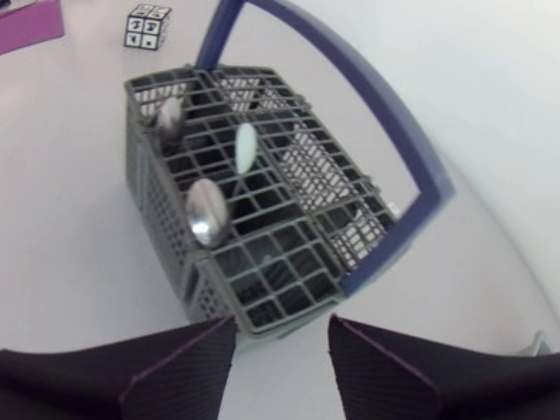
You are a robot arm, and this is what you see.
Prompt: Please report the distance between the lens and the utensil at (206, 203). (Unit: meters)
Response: 0.168 m or so.

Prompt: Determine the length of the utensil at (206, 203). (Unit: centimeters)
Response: 3.7 cm, roughly.

